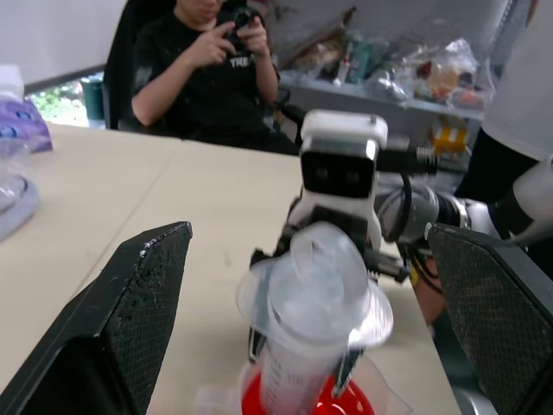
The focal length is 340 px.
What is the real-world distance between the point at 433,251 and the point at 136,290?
0.269 feet

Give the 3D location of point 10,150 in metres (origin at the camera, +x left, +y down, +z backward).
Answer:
(0.350, -0.078, -0.440)

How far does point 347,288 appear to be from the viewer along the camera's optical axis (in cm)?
14.3

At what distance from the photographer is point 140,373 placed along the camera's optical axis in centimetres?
6.6

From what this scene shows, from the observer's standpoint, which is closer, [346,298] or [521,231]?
[346,298]

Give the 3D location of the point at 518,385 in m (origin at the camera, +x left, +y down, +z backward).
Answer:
(-0.046, 0.033, -0.064)

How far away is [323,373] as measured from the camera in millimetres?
170

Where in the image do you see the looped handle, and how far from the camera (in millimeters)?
(315,254), 148 millimeters

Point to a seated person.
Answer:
[212, 78]

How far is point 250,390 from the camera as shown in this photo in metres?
0.208

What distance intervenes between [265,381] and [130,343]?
0.151 m

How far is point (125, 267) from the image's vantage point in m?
0.069

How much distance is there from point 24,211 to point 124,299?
45.7 cm

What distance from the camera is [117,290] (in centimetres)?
6.3

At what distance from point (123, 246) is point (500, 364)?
0.277 ft

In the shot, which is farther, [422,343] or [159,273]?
[422,343]

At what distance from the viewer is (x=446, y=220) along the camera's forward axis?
0.338 meters

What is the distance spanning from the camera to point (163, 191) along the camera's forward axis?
0.528 meters

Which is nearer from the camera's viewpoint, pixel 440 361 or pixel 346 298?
pixel 346 298
